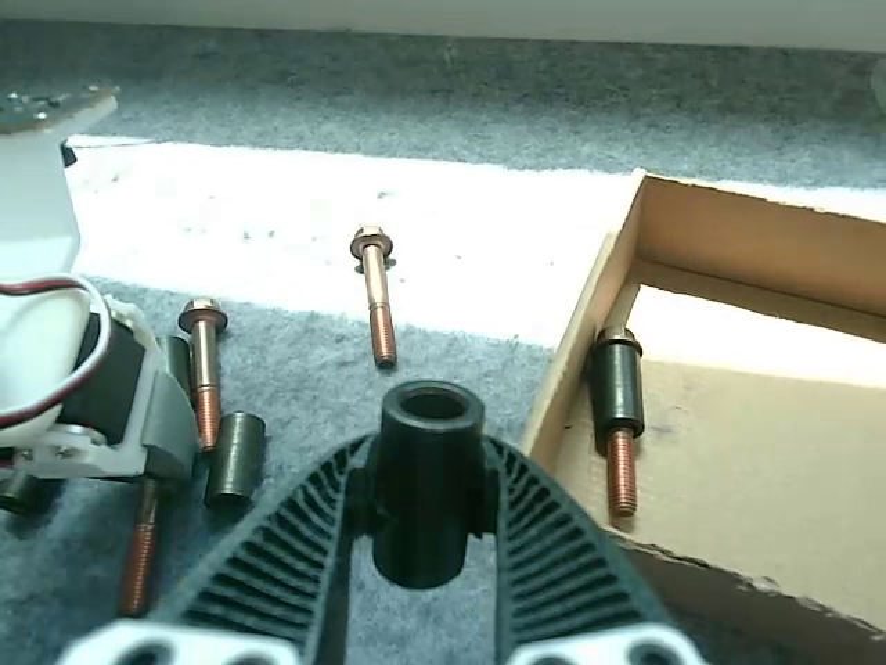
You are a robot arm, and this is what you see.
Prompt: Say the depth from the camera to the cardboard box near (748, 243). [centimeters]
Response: 26.5 cm.

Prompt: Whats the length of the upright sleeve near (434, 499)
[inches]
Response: 1.5 in.

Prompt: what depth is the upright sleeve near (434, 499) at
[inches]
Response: 4.2 in.

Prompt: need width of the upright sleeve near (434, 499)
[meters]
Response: 0.020 m.

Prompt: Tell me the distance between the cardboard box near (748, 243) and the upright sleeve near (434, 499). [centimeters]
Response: 21.3 cm.

